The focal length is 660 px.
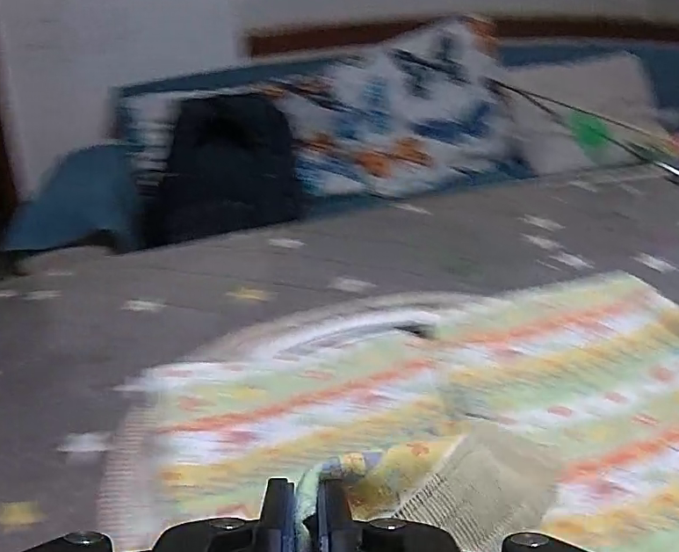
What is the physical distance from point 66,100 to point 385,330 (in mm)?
1790

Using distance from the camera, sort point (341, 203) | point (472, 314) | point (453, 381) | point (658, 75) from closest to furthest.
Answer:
1. point (453, 381)
2. point (472, 314)
3. point (341, 203)
4. point (658, 75)

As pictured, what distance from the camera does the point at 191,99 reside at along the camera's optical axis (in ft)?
4.593

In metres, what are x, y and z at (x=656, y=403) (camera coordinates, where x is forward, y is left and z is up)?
(0.316, -0.171, -0.065)

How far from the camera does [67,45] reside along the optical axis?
71.21 inches

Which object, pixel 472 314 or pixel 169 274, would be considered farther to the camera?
pixel 169 274

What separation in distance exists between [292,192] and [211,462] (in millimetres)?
1142

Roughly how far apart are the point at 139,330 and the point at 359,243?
0.684ft

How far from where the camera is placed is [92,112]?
1.893 metres

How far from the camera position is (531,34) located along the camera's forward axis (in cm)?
228.2

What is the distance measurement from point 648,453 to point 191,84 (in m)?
1.803

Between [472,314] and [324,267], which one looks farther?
[324,267]

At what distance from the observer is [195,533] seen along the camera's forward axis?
9.7cm

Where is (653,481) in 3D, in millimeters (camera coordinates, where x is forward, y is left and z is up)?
(264, -146, -91)

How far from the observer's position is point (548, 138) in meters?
1.937

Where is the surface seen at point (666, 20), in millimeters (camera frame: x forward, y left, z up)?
(2561, -1497, 1194)

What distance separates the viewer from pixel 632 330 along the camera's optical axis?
38.0 cm

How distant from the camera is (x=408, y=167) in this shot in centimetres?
186.2

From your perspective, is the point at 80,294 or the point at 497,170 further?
the point at 497,170

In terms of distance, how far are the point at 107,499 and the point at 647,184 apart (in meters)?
0.645

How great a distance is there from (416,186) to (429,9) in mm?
1069

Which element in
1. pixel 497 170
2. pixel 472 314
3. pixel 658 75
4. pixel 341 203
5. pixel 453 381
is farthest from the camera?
pixel 658 75

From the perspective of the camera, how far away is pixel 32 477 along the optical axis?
0.984ft
